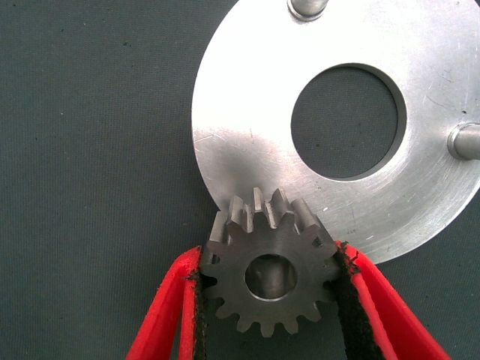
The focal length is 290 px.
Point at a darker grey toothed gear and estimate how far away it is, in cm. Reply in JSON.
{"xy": [275, 235], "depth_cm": 8.0}
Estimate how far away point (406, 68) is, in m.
0.119
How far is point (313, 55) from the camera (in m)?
0.118
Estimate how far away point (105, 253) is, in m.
0.144
